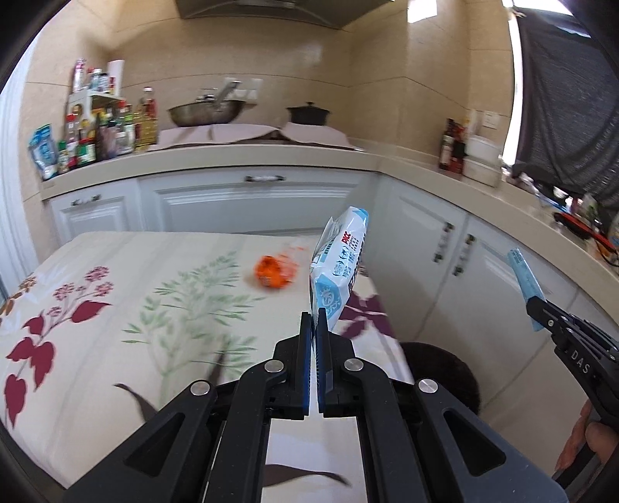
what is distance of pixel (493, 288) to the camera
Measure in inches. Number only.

17.4

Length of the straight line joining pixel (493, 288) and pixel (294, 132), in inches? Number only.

30.7

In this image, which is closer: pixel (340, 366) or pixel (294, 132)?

pixel (340, 366)

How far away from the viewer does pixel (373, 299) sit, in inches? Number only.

13.7

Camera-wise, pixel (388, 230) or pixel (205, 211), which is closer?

pixel (205, 211)

